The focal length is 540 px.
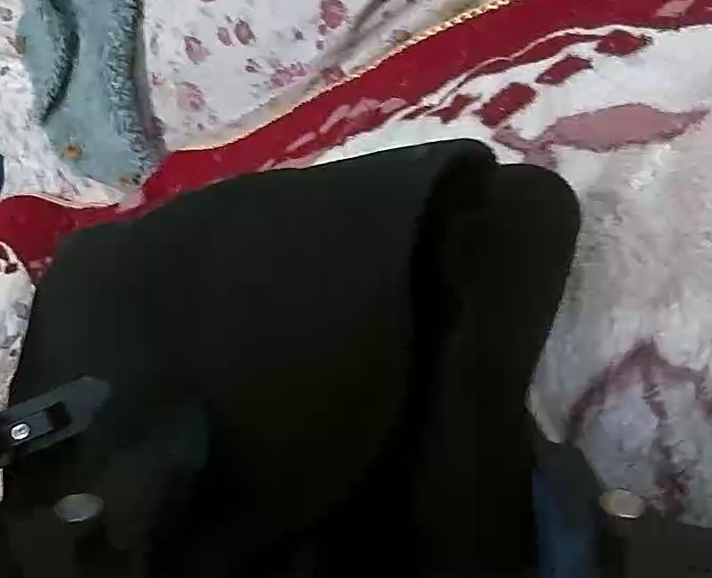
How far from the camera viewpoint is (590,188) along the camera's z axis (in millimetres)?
149

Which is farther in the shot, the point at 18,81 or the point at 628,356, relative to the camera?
the point at 18,81

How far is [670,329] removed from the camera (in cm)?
10.9

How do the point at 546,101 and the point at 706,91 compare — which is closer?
the point at 706,91

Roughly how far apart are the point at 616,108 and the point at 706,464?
0.125 metres

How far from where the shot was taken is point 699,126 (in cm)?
13.4

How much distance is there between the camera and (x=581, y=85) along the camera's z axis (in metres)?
0.185

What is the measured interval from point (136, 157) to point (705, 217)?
1.787ft

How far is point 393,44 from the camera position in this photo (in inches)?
14.34

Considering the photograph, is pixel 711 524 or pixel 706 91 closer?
pixel 711 524

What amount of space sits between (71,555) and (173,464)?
31mm

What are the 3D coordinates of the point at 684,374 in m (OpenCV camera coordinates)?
(0.071, 0.019, 0.102)

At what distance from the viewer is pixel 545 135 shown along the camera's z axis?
180 millimetres

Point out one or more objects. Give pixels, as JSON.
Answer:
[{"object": "folded black pants", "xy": [300, 341]}]

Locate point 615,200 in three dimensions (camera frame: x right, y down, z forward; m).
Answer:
(0.073, -0.024, 0.139)

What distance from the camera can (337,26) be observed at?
0.366 metres

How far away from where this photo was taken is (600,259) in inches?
5.13

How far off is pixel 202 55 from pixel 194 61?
0.014 metres
